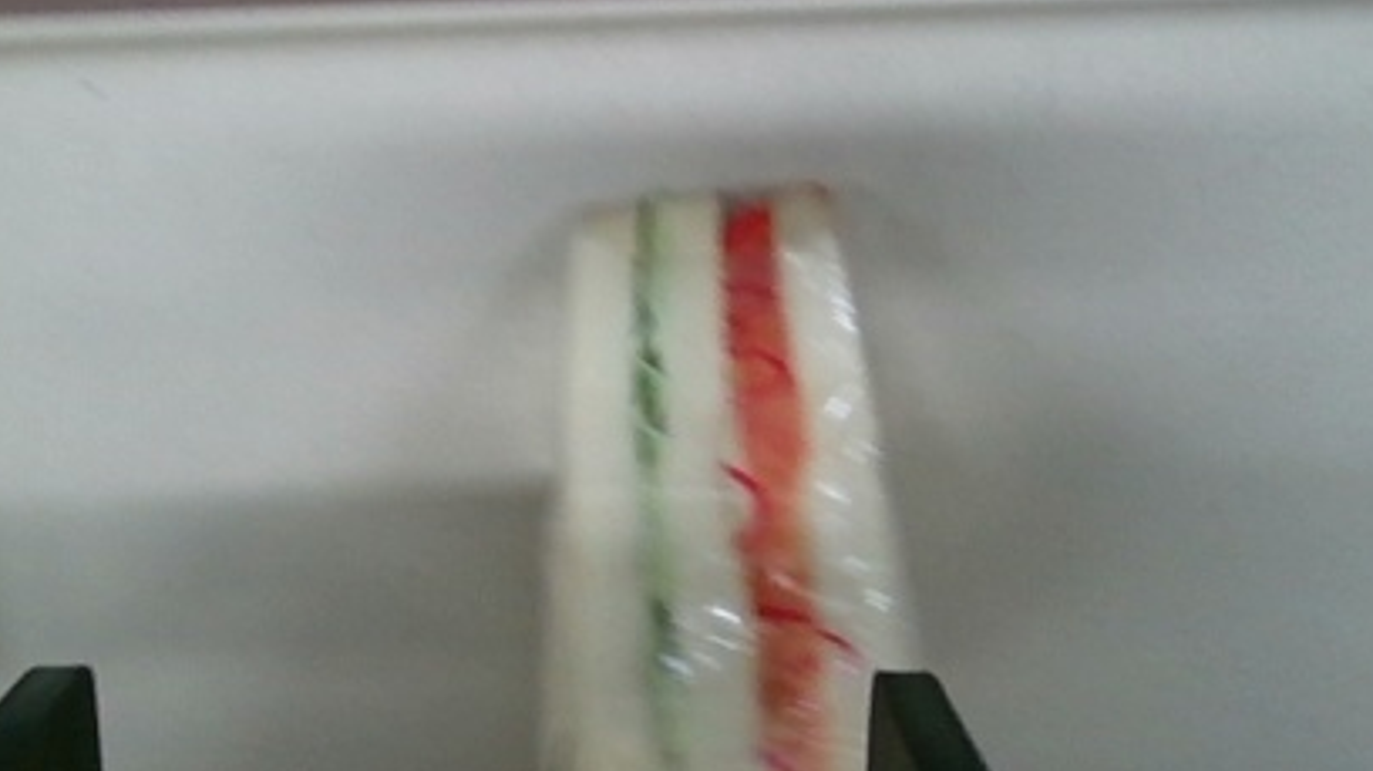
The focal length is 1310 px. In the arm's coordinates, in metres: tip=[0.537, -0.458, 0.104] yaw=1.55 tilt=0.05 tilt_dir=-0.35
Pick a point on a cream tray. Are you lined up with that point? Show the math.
Cream tray: pixel (183, 318)
Where the gripper would land: (536, 424)
Offset right in the image: about -0.069 m
Offset up in the image: about 0.023 m
Image right, in the arm's axes = (cos(yaw), sin(yaw)) = (cos(1.55), sin(1.55)) = (0.021, 1.000)
Image up, in the arm's axes = (-sin(yaw), cos(yaw)) = (-1.000, 0.021)
Move = offset right * image right + offset up * image up = -0.069 * (0.021, 1.000) + 0.023 * (-1.000, 0.021) = (-0.024, -0.069) m
Target = tip + move = (0.537, -0.458) + (-0.024, -0.069) = (0.513, -0.527) m
Length of the move = sqrt((-0.024)^2 + (-0.069)^2) = 0.073 m
Lined up (within 0.02 m)? 0.073 >= 0.02, so no
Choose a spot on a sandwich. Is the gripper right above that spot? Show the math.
Sandwich: pixel (728, 621)
Where the gripper would land: (536, 424)
Offset right in the image: about 0.032 m
Offset up in the image: about -0.009 m
Image right, in the arm's axes = (cos(yaw), sin(yaw)) = (cos(1.55), sin(1.55)) = (0.021, 1.000)
Image up, in the arm's axes = (-sin(yaw), cos(yaw)) = (-1.000, 0.021)
Move = offset right * image right + offset up * image up = 0.032 * (0.021, 1.000) + (-0.009) * (-1.000, 0.021) = (0.010, 0.032) m
Target = tip + move = (0.537, -0.458) + (0.010, 0.032) = (0.547, -0.426) m
Length of the move = sqrt(0.010^2 + 0.032^2) = 0.034 m
Lined up (within 0.02 m)? 0.034 >= 0.02, so no
